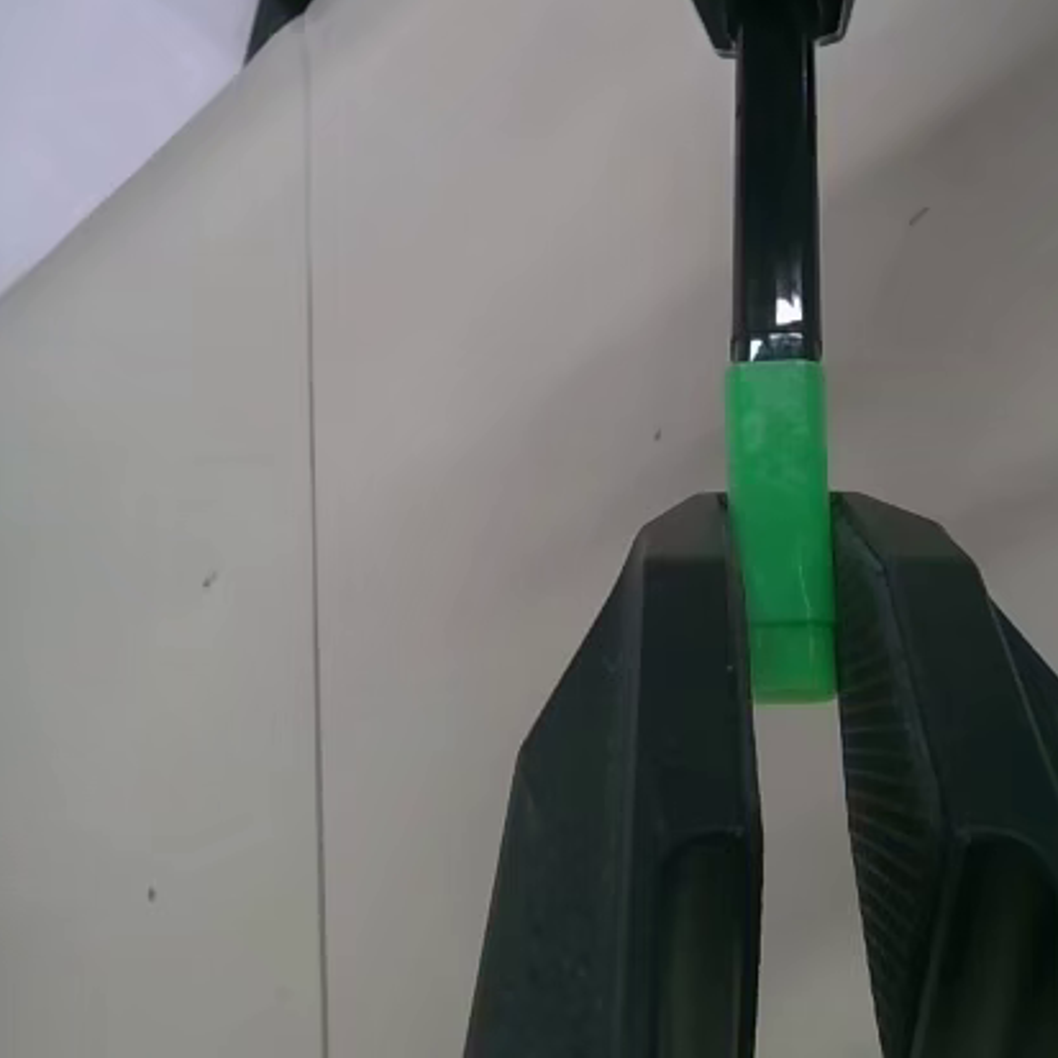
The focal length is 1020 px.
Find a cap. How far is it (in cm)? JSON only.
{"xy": [782, 503], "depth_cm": 9.4}
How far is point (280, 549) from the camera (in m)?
0.323
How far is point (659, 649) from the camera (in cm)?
7.1
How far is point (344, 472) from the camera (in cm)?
32.2
